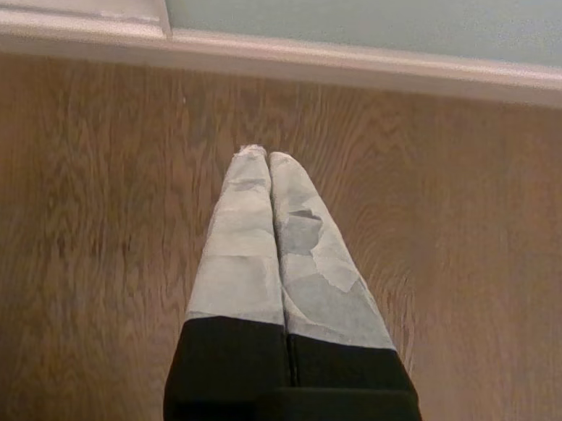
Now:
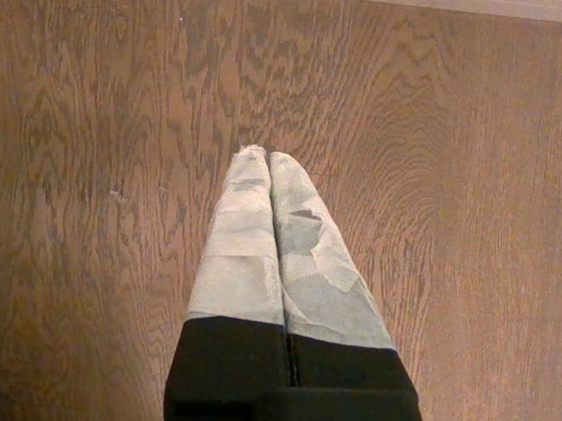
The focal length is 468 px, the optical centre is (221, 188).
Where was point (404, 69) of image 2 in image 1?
[375, 140]
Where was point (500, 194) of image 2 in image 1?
[470, 249]
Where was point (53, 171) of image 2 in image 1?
[67, 229]
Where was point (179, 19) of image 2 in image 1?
[182, 100]
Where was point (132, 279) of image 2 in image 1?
[135, 329]
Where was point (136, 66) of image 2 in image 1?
[145, 139]
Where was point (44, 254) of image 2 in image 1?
[55, 306]
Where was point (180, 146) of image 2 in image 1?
[182, 206]
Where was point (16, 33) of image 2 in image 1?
[43, 111]
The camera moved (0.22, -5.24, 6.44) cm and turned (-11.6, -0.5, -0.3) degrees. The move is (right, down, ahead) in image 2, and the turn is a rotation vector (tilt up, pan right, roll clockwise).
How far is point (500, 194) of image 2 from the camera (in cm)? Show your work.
Match in image 1: (470, 249)
Lens distortion: small
Corrected for the turn = (470, 249) rotated by (11.6, 0.5, 0.3) degrees = (474, 155)
Shift in y = 155 - 194 = -39 px
Pixels from centre = 155 - 188 = -33 px
Depth = (focal length × move down - pixels from centre × move ahead) / shift = (468 × (-5.24) - (-33) × 6.44) / (-39) = (-2452.32 - (-212.52)) / (-39) = -2239.8 / (-39) = 57.4 cm
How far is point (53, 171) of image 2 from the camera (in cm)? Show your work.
Match in image 1: (67, 229)
Lens distortion: small
Corrected for the turn = (67, 229) rotated by (11.6, 0.5, 0.3) degrees = (71, 133)
Shift in y = 133 - 171 = -38 px
Pixels from centre = 133 - 188 = -55 px
Depth = (focal length × move down - pixels from centre × move ahead) / shift = (468 × (-5.24) - (-55) × 6.44) / (-38) = (-2452.32 - (-354.2)) / (-38) = -2098.12 / (-38) = 55.2 cm
